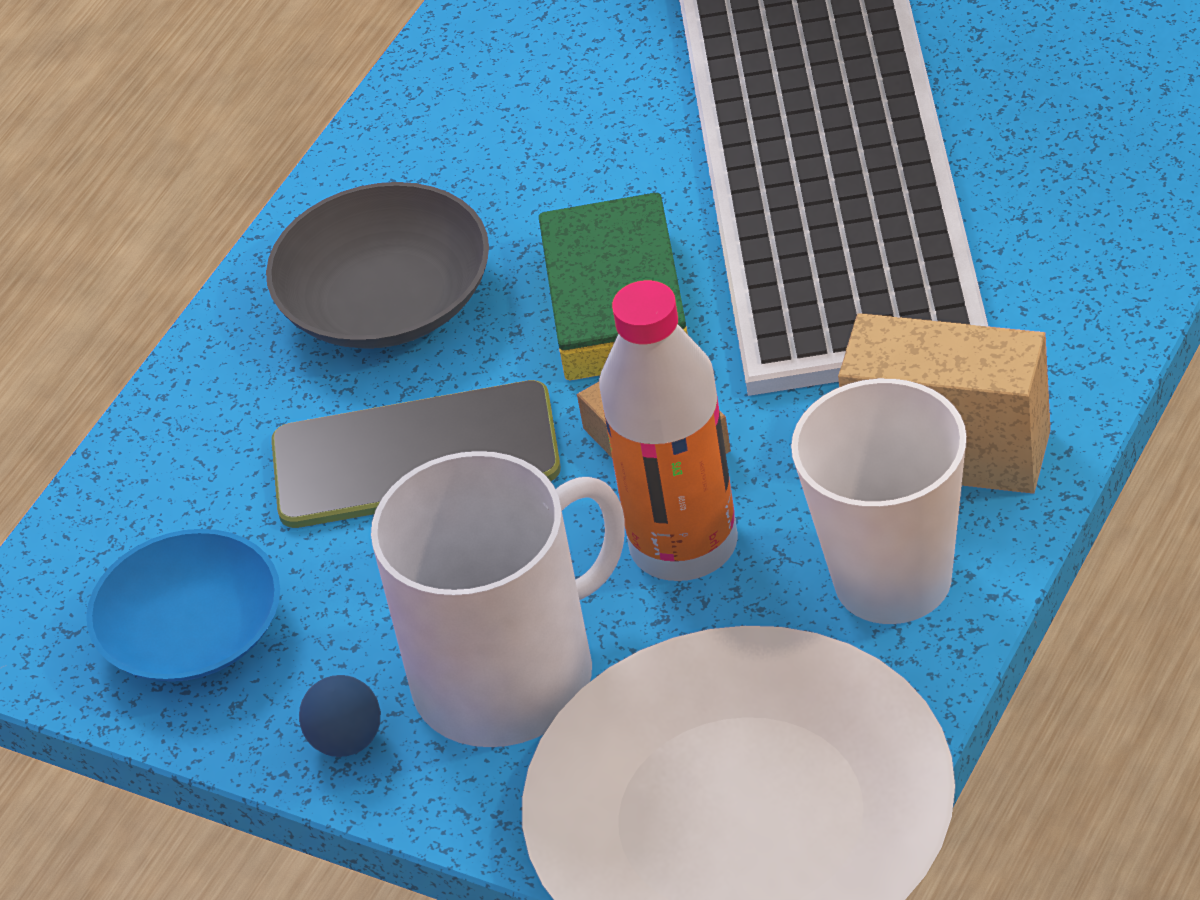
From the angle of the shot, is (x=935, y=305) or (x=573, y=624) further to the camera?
(x=935, y=305)

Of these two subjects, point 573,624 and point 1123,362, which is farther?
point 1123,362

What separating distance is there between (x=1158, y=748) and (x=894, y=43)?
0.841m

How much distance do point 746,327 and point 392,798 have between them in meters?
0.338

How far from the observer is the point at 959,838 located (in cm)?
267.5

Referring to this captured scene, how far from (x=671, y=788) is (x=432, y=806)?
0.381ft

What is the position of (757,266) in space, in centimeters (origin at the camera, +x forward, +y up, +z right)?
(193.8, 9.8, 8.5)

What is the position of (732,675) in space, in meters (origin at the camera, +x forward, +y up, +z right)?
(1.752, -0.109, 0.064)

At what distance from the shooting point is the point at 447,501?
1.753 metres

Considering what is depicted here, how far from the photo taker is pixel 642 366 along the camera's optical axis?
1719 millimetres

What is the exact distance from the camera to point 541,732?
1.756 meters

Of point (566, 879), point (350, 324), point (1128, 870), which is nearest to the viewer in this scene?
point (566, 879)

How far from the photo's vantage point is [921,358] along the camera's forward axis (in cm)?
179.7

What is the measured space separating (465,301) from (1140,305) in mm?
358

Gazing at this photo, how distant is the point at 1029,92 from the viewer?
2.030m

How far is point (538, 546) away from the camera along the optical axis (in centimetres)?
176.8

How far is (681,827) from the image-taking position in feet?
5.589
